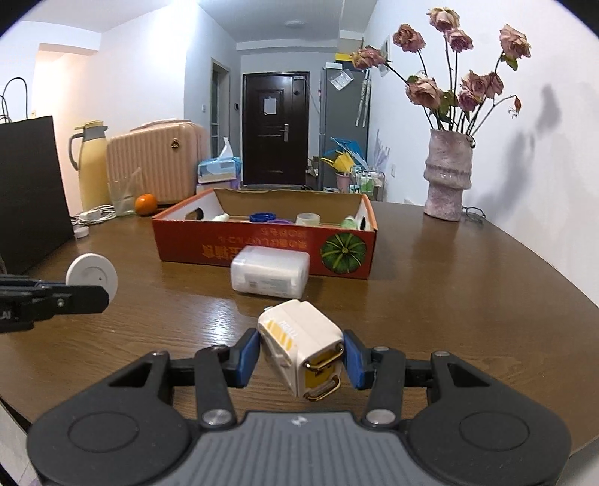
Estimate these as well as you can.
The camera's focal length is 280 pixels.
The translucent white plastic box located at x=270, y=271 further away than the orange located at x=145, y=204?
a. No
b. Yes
a

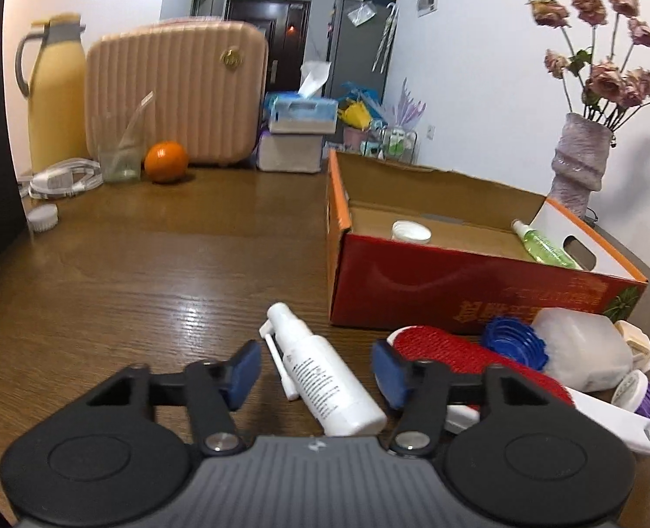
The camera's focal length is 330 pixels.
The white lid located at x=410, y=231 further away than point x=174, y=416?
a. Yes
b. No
a

